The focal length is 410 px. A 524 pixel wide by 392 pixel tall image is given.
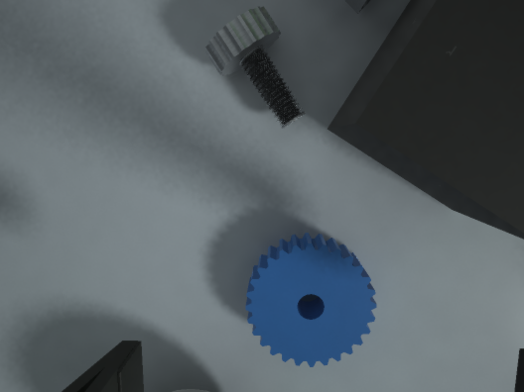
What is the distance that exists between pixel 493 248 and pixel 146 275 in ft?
0.440

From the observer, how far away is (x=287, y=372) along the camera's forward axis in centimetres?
16.5

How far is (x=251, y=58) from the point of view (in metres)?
0.133

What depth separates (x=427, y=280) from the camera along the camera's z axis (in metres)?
0.157

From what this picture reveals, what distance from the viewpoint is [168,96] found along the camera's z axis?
15.1 centimetres

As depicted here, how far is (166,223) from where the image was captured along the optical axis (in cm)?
15.8

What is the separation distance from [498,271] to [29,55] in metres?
0.193

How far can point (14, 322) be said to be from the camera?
0.166m

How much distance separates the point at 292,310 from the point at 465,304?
0.231 ft

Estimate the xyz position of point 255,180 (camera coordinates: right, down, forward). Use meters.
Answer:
(-0.002, -0.006, 0.154)

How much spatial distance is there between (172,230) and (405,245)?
0.089 m

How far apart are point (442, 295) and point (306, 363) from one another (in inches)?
2.37

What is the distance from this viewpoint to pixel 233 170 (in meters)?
0.154

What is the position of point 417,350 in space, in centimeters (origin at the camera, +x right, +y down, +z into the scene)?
(6.2, 6.2, 16.1)

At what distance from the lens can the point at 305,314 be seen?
0.148 metres

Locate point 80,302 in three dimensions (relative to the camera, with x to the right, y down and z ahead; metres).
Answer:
(-0.073, 0.043, 0.164)

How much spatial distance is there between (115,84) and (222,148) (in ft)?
0.147

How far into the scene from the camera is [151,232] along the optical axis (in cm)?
15.9
